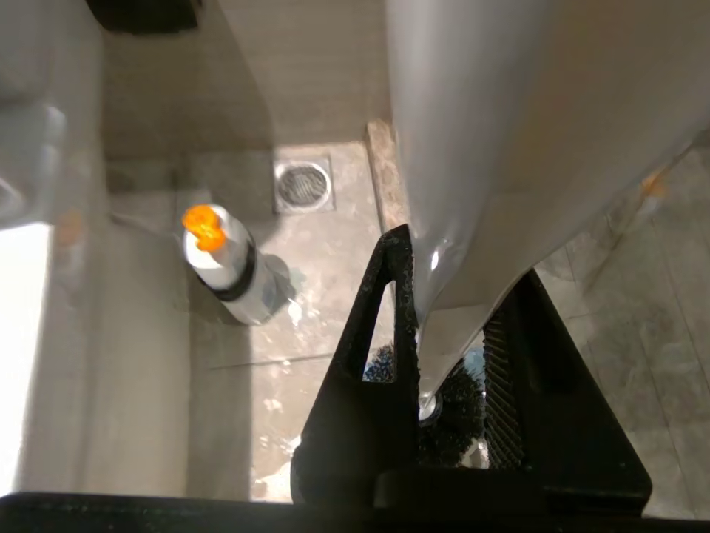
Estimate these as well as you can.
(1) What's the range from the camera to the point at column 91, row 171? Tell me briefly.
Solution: The point at column 91, row 171 sits about 15.5 inches away.
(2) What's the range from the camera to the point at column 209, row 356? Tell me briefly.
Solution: The point at column 209, row 356 sits about 28.1 inches away.
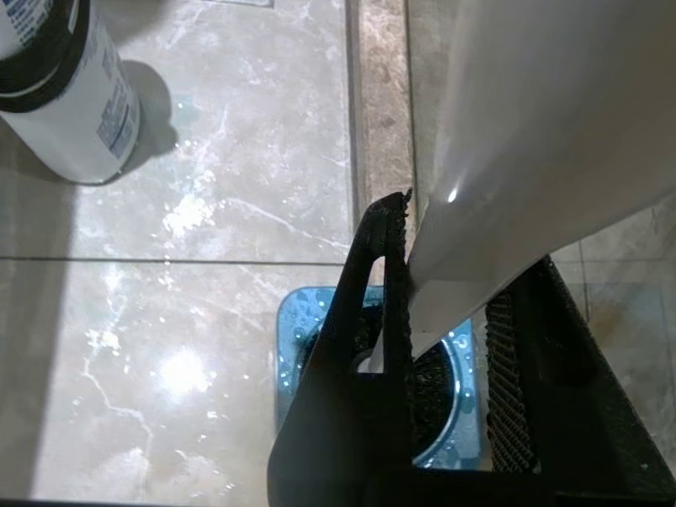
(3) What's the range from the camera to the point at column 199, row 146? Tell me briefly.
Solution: The point at column 199, row 146 sits about 18.2 inches away.
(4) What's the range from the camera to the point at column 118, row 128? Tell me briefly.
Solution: The point at column 118, row 128 sits about 15.9 inches away.
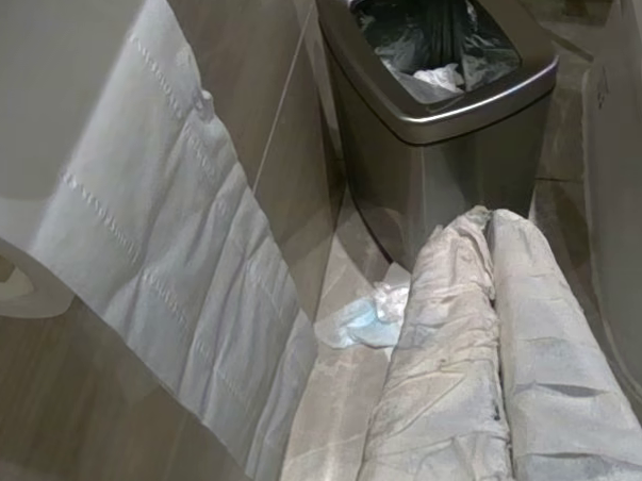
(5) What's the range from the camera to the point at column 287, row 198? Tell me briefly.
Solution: The point at column 287, row 198 sits about 28.1 inches away.
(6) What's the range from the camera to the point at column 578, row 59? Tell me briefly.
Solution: The point at column 578, row 59 sits about 40.3 inches away.
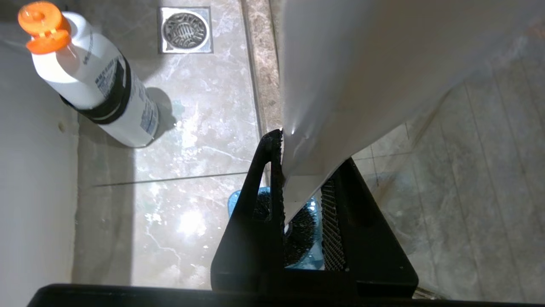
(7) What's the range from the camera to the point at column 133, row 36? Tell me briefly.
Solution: The point at column 133, row 36 sits about 20.2 inches away.
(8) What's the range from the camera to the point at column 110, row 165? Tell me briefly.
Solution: The point at column 110, row 165 sits about 17.8 inches away.
